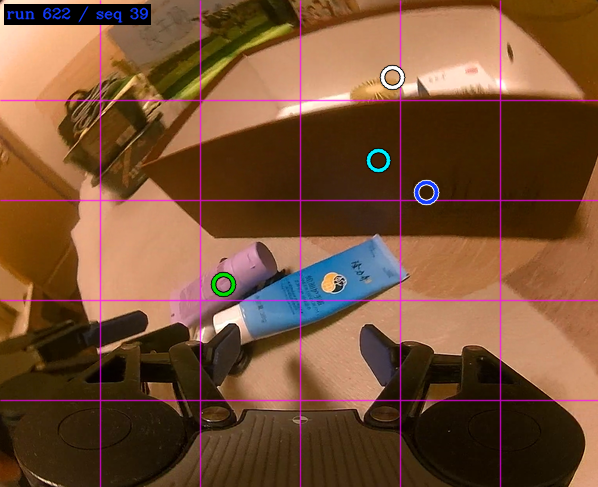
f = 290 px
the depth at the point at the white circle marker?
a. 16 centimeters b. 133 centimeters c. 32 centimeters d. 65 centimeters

c

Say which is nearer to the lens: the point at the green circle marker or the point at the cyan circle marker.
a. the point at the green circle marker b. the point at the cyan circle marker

b

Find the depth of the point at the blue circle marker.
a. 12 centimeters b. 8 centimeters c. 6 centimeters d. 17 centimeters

d

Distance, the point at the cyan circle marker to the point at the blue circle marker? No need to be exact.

4 centimeters

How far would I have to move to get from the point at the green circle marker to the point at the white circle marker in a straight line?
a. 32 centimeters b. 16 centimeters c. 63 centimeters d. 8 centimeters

a

